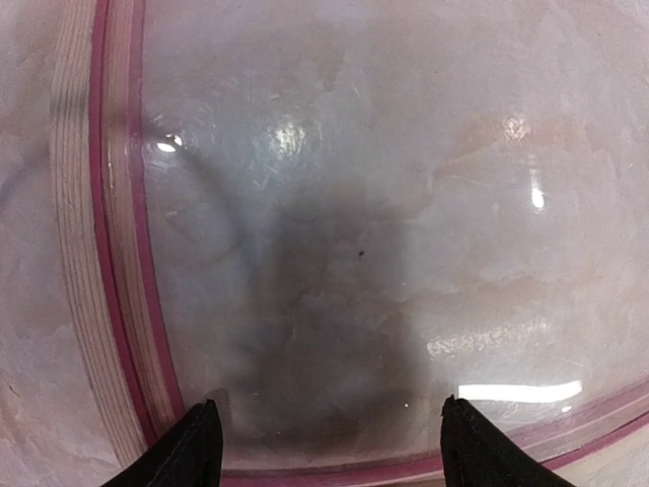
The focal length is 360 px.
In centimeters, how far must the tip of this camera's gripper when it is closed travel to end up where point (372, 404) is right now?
1.8

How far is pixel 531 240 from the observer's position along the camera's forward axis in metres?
0.102

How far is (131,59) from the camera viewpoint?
0.087 m

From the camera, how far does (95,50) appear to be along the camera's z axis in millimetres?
73

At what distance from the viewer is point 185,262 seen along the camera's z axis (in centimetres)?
9.8

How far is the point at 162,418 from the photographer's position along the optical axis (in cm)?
9.7

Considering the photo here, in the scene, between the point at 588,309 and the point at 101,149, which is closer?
the point at 101,149

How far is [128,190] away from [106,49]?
42 millimetres

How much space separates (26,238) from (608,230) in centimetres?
20.8

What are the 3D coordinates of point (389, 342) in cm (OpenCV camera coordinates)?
(1.9, 2.9, 10.3)

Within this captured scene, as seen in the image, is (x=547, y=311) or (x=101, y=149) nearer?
(x=101, y=149)

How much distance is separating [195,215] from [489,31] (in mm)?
108

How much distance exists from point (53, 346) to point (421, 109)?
0.147 m

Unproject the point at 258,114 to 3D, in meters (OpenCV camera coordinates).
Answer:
(-0.019, -0.036, 0.094)

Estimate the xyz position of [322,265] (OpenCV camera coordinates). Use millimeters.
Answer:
(-1, 6, 100)

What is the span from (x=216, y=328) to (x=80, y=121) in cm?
7.0

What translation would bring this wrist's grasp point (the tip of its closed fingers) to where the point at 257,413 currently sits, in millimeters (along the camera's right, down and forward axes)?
(-23, 3, 11)

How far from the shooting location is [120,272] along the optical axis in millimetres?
89

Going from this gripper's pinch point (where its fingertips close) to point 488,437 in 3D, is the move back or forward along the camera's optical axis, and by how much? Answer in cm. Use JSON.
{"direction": "back", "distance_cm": 2.6}

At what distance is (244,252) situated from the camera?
0.098 metres

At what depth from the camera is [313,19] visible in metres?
0.091

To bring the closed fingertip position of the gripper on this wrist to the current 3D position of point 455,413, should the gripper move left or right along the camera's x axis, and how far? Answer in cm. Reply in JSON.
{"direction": "right", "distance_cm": 3.3}

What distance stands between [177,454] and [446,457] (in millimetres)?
72

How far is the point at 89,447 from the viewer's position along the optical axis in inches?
4.15
